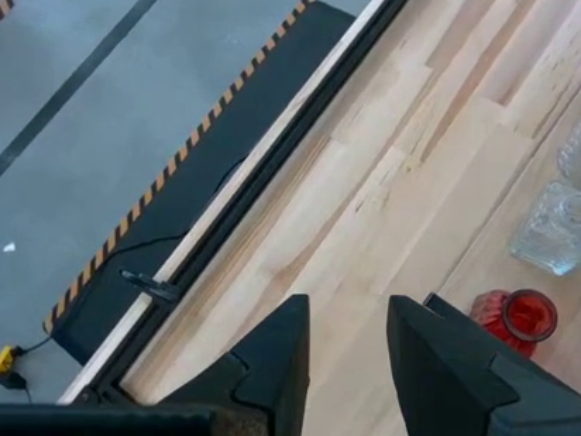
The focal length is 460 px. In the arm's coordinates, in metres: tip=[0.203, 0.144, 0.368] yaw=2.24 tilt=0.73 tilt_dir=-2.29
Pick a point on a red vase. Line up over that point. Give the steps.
Red vase: pixel (518, 315)
Going straight down, the gripper lands at: (387, 389)
Error right in the picture: about 0.107 m
Error up in the picture: about 0.049 m
Picture right, in the arm's axes = (cos(yaw), sin(yaw)) = (cos(2.24), sin(2.24)) = (-0.620, 0.784)
Picture up, in the arm's axes = (-sin(yaw), cos(yaw)) = (-0.784, -0.620)
Move = error right * picture right + error up * picture up = 0.107 * (-0.620, 0.784) + 0.049 * (-0.784, -0.620) = (-0.105, 0.054) m
Goal = tip + move = (0.203, 0.144) + (-0.105, 0.054) = (0.098, 0.198) m
Distance to move = sqrt((-0.105)^2 + 0.054^2) = 0.118 m
Lined up already (within 0.02 m)? 0.118 >= 0.02, so no
